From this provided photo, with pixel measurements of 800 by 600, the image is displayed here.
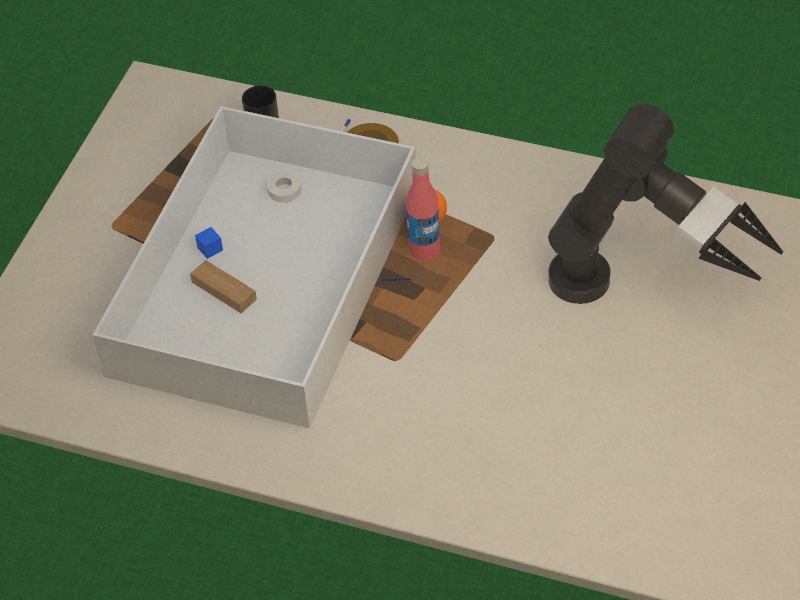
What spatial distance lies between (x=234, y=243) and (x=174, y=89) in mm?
460

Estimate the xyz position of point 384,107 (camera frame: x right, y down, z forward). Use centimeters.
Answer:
(-4.2, -51.9, 521.5)

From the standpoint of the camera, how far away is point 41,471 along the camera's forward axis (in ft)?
14.72

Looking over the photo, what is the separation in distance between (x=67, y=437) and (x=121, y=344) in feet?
0.63

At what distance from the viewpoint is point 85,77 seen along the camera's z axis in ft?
17.54

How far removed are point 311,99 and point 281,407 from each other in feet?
2.69

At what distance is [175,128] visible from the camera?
3909 mm

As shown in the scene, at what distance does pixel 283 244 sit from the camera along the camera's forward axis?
3.69 meters

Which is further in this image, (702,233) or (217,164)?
(217,164)

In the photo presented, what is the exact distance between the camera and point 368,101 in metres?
5.23

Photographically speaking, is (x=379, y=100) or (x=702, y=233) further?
(x=379, y=100)

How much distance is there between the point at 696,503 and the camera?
326.9 cm

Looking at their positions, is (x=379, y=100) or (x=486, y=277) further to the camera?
(x=379, y=100)

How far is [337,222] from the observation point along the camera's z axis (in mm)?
3717

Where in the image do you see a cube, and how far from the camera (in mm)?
(209, 242), 3650 mm

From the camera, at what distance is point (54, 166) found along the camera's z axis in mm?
5128

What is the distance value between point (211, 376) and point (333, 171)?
599 mm

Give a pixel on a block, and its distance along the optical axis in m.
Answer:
[223, 286], 3.589 m

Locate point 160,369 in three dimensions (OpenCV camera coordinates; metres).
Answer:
(-0.424, 0.123, 3.422)
